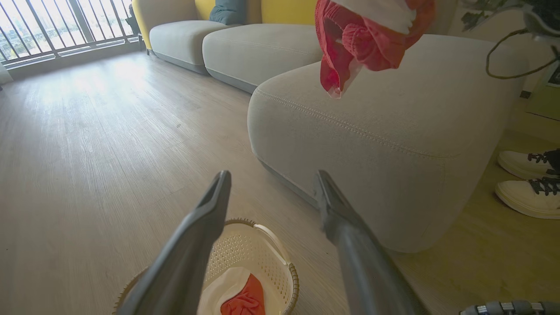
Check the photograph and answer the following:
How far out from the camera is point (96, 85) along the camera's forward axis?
70.52 inches

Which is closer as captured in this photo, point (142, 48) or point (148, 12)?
point (148, 12)

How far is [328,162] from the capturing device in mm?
467

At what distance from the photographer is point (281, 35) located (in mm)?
1146

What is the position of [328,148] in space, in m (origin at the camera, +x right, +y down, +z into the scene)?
(0.105, -0.007, 0.455)

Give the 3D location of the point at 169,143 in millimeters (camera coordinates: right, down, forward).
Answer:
(-519, -36, 1022)

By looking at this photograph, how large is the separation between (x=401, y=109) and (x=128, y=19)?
125.93 inches

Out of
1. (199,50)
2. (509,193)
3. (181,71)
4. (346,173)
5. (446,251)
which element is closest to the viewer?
(346,173)

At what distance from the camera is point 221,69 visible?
147.2 cm

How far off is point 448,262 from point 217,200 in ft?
2.275

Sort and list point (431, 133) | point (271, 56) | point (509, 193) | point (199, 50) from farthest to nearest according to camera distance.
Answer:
point (199, 50)
point (271, 56)
point (509, 193)
point (431, 133)

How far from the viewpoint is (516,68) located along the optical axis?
63.1 centimetres

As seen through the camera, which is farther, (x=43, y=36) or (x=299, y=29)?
(x=43, y=36)

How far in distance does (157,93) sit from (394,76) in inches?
61.28

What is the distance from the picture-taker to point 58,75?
2.163 metres

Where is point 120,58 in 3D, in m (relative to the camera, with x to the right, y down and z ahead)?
(-1.894, -1.115, 2.536)

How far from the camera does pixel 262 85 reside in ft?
2.015

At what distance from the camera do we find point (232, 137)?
104.2 centimetres

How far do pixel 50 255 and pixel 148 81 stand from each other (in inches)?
59.82

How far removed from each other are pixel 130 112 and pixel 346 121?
1385 millimetres

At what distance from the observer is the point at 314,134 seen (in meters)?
0.475

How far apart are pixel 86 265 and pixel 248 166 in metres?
0.560

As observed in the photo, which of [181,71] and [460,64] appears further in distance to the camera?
[181,71]
